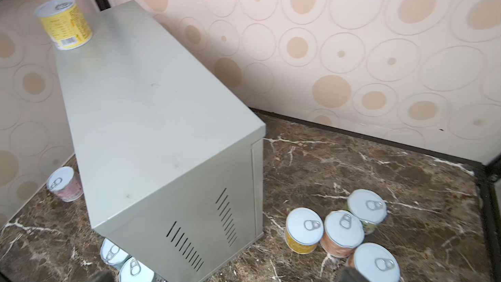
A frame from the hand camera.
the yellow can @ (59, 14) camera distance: 0.415 m
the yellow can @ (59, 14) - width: 0.072 m
